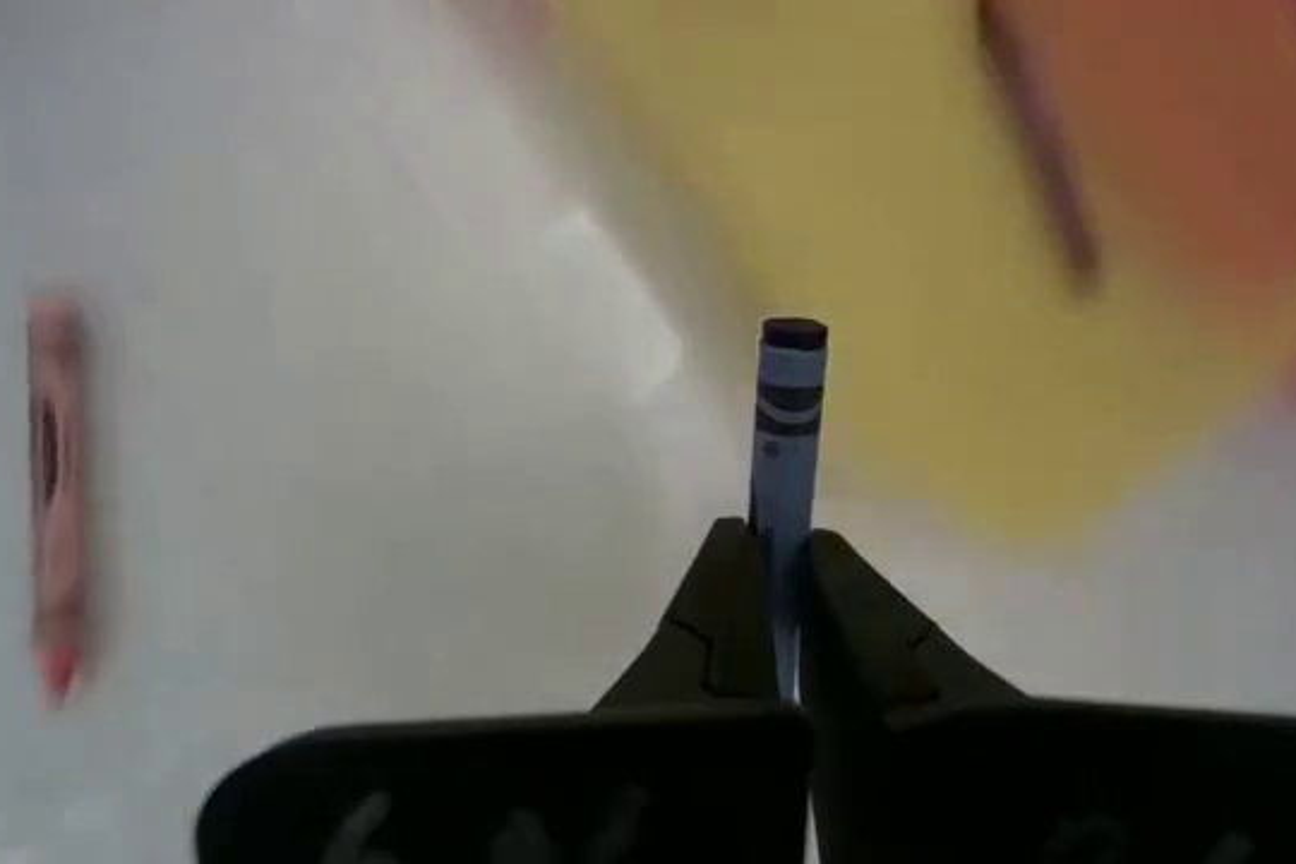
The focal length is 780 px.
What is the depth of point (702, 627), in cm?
7.4
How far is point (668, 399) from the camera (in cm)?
21.4
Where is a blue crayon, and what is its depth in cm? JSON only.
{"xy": [790, 356], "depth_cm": 9.2}
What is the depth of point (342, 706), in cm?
19.8
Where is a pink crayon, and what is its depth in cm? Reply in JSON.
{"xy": [56, 327], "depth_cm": 19.4}
